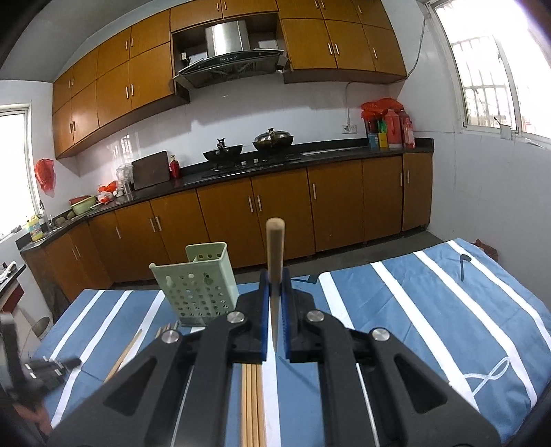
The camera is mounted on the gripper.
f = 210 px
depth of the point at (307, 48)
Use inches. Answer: 49 inches
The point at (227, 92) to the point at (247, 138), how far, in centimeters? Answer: 50 centimeters
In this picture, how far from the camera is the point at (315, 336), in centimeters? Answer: 7 centimeters
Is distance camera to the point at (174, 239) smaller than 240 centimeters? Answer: yes
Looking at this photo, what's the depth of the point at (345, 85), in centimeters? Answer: 168 centimeters
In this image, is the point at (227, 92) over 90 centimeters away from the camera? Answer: yes
